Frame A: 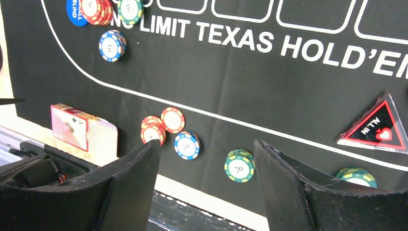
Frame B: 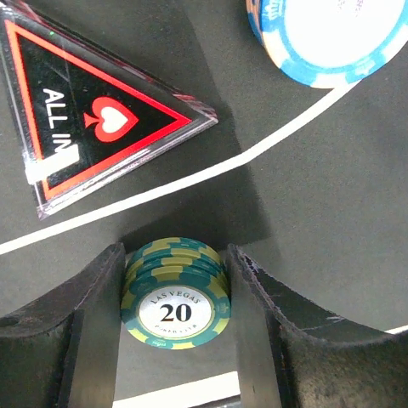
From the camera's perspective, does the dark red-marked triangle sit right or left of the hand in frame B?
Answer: left
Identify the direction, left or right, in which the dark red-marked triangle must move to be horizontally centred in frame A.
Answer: left
